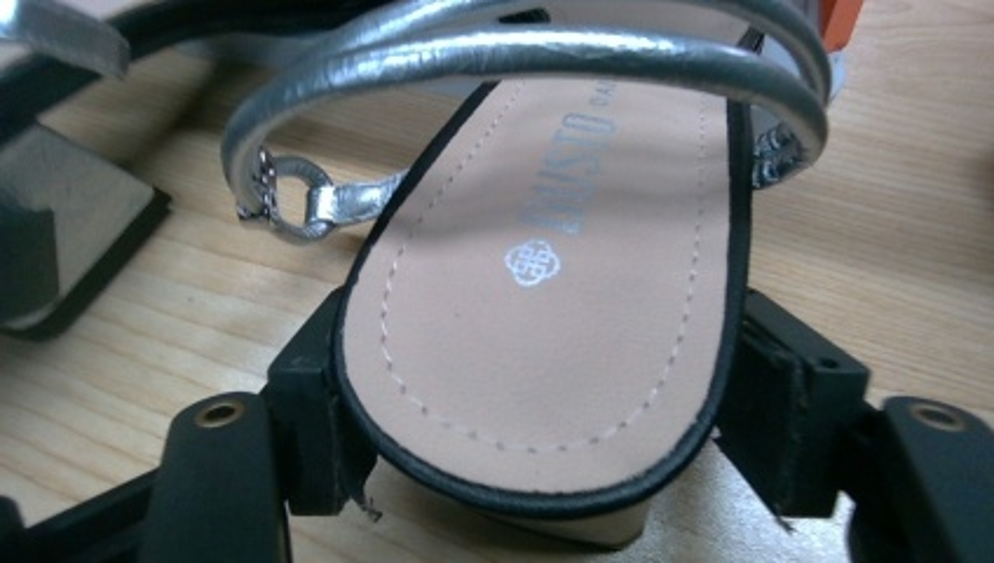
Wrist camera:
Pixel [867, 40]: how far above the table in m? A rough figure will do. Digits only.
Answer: 0.00
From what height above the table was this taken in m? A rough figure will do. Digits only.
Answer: 0.11
